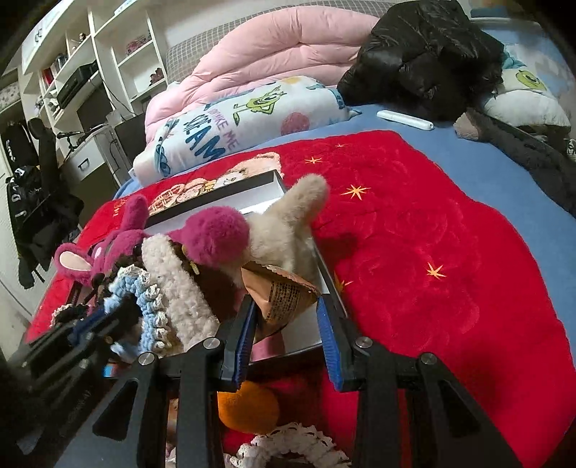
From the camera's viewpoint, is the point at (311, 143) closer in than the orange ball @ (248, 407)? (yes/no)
no
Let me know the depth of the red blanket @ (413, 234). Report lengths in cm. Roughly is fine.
~18 cm
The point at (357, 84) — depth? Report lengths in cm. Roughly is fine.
~54 cm
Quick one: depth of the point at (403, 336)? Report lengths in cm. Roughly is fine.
~12 cm
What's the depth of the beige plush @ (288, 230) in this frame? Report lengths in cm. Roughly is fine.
~14 cm
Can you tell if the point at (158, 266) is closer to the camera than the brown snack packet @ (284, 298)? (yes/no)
no
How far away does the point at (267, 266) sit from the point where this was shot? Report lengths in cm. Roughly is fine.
~11 cm
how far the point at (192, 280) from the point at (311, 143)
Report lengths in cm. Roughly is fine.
~36 cm
